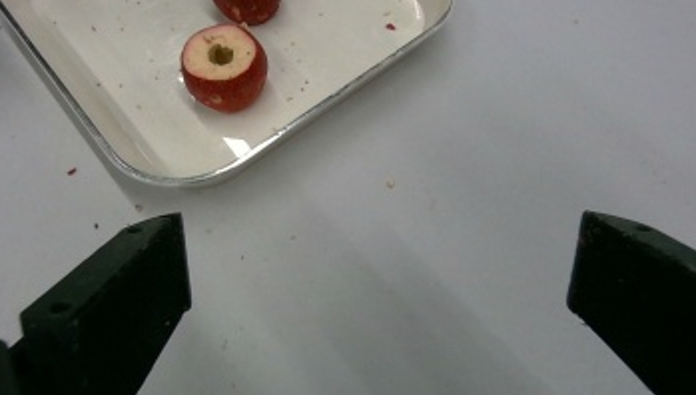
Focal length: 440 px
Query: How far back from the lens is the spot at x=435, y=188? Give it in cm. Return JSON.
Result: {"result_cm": 16.1}
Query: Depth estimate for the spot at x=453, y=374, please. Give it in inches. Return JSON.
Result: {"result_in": 5.3}
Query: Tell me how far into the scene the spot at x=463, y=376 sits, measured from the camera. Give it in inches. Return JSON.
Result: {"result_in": 5.3}
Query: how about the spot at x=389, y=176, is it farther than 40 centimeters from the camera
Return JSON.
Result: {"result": false}
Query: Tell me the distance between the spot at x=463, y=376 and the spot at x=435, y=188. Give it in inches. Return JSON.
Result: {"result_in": 2.5}
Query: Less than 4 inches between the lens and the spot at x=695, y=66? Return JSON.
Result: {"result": false}
